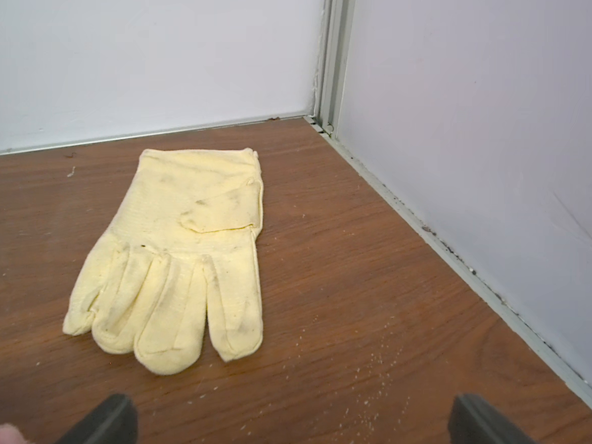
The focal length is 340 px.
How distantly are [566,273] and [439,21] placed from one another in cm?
22.7

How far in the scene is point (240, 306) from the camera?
0.770 feet

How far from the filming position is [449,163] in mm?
338

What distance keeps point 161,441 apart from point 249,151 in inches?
11.56

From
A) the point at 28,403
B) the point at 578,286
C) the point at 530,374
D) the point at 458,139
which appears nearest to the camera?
the point at 28,403

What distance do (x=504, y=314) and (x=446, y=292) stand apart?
0.166 ft

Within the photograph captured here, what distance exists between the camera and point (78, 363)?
205 millimetres

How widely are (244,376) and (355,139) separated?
0.342 metres

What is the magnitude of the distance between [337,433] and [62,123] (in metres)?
0.440

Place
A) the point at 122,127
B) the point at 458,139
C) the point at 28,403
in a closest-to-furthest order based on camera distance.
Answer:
the point at 28,403 < the point at 458,139 < the point at 122,127

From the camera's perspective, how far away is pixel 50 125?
0.400 metres

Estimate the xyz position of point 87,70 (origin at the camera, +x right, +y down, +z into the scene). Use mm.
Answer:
(-246, -167, 385)

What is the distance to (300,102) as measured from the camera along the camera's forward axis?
1.695 feet

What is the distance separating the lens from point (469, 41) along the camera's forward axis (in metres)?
0.297

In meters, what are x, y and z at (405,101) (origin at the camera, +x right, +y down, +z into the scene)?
(0.118, -0.122, 0.375)

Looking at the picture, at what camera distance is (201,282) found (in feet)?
0.815

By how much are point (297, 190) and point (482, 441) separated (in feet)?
1.014

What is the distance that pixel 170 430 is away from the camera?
0.599ft

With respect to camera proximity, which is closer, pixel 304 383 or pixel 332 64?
pixel 304 383

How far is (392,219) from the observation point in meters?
0.352

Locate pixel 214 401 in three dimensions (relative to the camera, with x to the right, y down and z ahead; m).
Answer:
(-0.048, 0.097, 0.197)

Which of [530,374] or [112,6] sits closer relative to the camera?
[530,374]

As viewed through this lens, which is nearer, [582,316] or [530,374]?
[530,374]
